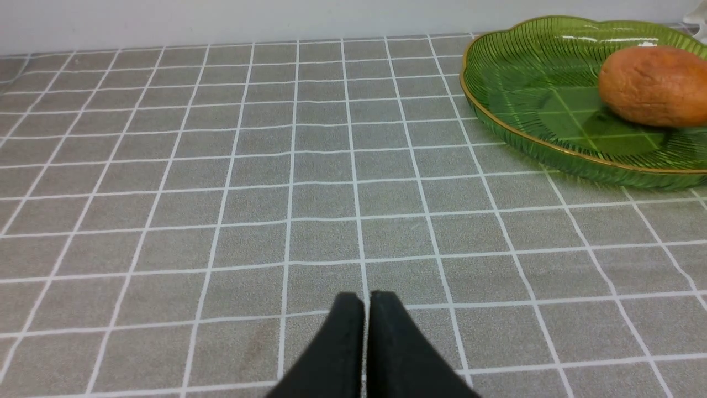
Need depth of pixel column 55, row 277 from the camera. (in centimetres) 29.1 cm.
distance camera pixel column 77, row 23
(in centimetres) 51.1 cm.
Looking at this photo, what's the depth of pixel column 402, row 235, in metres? 0.320 m.
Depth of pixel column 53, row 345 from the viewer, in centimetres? 25.6 cm.
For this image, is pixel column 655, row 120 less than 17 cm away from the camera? Nope.
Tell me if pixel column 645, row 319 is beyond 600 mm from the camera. Nope.
